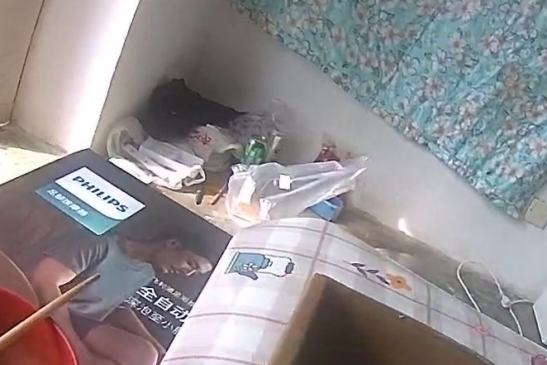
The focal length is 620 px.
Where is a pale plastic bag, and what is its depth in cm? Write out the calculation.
Position in the image: (268, 190)
Edge pixels: (227, 196), (356, 181)
Size in pixels = √((356 − 227)² + (196 − 181)²) = 130 px
Real size ≈ 36.9 cm
Depth = focal length × real size ÷ size in pixels = 620 × 36.9 ÷ 130 = 176.0 cm
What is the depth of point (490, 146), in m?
1.920
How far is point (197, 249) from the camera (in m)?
0.688
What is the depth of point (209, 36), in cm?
191.9
